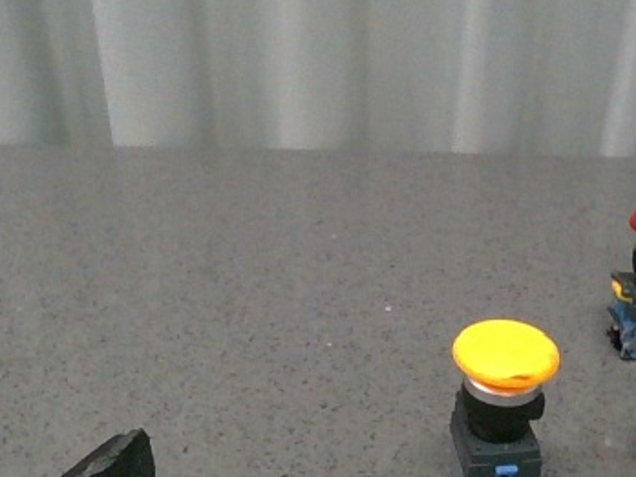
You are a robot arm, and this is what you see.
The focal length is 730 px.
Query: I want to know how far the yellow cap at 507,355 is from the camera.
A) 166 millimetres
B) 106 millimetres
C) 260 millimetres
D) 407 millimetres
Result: C
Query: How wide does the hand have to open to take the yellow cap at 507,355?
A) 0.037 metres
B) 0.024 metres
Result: A
